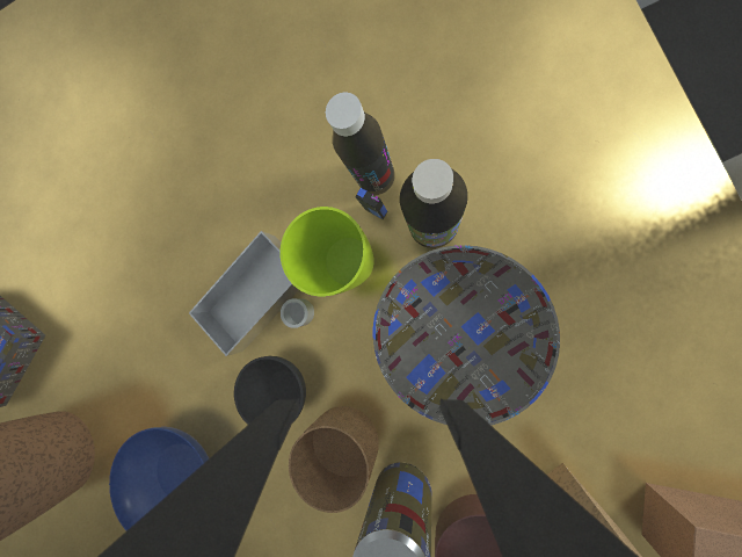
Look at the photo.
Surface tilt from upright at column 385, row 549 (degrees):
90
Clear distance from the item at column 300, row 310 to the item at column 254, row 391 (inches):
1.4
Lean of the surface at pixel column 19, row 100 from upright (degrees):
90
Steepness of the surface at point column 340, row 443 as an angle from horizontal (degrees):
0
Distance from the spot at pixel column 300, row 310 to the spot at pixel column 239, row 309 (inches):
3.5
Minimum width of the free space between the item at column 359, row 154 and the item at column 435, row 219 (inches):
1.6
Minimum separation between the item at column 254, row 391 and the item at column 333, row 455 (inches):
0.6
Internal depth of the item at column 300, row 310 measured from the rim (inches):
0.7
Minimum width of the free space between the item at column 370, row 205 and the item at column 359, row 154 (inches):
0.4
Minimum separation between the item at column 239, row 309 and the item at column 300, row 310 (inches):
0.2
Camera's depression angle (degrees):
79
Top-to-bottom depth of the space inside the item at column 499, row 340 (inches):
2.3
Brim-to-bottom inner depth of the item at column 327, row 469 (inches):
2.5
